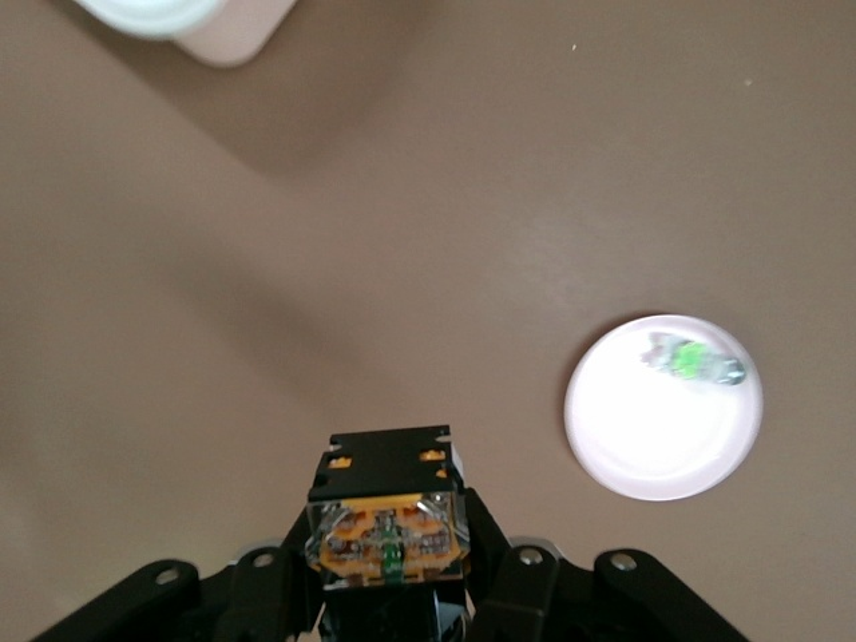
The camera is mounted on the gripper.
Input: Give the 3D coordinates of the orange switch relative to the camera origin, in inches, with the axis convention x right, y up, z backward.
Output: (-0.4, -1.8, -4.5)
